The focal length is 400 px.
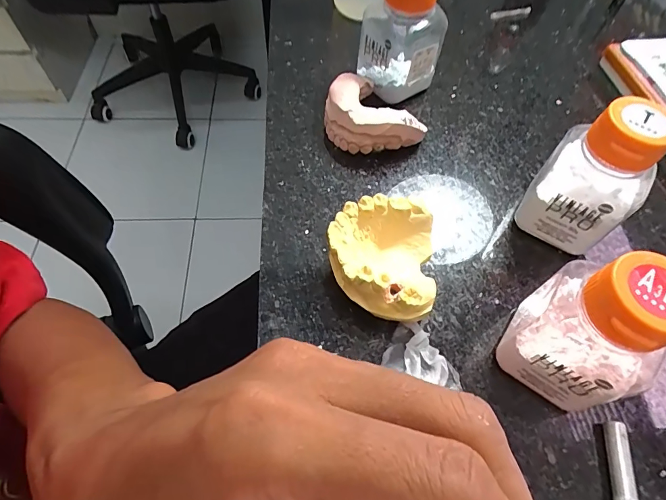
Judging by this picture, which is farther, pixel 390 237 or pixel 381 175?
pixel 381 175

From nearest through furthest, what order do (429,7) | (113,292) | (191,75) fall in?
1. (429,7)
2. (113,292)
3. (191,75)

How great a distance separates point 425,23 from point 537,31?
0.898ft

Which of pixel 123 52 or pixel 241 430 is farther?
pixel 123 52

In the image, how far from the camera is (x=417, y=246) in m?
0.197

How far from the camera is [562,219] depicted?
0.198m

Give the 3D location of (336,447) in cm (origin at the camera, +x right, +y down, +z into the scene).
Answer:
(0.1, 3.8, 7.8)

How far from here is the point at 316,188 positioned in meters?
0.229

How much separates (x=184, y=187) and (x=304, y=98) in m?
1.293

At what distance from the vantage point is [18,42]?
51.52 inches

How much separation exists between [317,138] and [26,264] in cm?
22.7

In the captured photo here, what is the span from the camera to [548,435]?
16.9 cm

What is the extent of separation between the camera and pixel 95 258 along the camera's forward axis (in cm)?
43.5

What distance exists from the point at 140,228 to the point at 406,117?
1182 millimetres

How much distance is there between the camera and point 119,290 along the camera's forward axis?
1.617 feet

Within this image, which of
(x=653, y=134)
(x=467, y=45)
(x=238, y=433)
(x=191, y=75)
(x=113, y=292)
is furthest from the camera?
(x=191, y=75)

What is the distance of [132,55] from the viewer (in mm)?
1798

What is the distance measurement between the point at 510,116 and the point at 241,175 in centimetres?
97.9

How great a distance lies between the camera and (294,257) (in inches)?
8.13

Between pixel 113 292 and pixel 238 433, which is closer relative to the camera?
pixel 238 433

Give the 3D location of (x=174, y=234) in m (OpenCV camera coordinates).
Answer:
(-0.490, -0.049, 1.234)

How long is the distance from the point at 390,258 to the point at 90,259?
1.225ft

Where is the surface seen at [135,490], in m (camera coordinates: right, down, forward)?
(-0.046, 0.057, 0.094)
